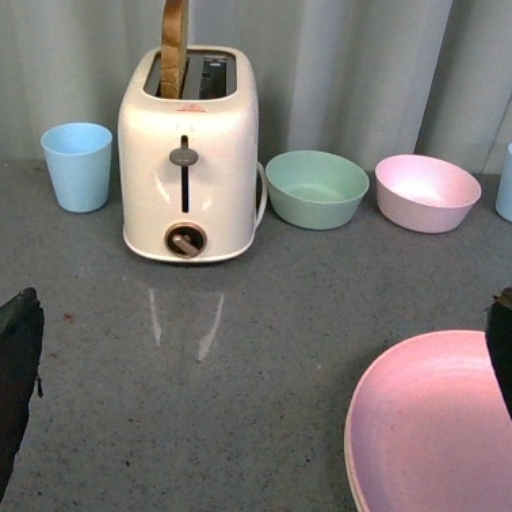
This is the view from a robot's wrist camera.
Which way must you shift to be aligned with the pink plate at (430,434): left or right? It's right for the pink plate at (430,434).
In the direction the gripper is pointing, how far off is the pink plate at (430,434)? Something like 0.170 metres.
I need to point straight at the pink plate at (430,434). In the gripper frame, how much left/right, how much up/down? Move the gripper 0.146 metres right and 0.272 metres down.
